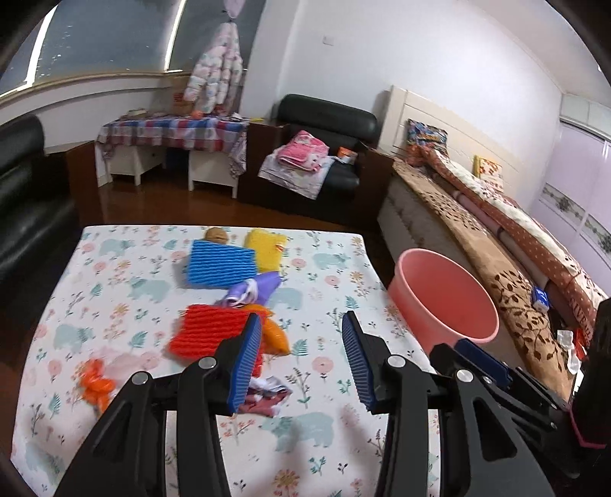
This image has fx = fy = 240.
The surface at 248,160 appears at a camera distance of 133.9 centimetres.
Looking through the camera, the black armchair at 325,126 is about 160.5 centimetres away.
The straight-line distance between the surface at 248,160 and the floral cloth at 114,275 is 126.3 centimetres.
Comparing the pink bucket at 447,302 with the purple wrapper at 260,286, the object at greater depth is the pink bucket.
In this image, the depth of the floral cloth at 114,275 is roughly 24.8 centimetres.
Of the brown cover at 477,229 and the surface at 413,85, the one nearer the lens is the brown cover at 477,229.
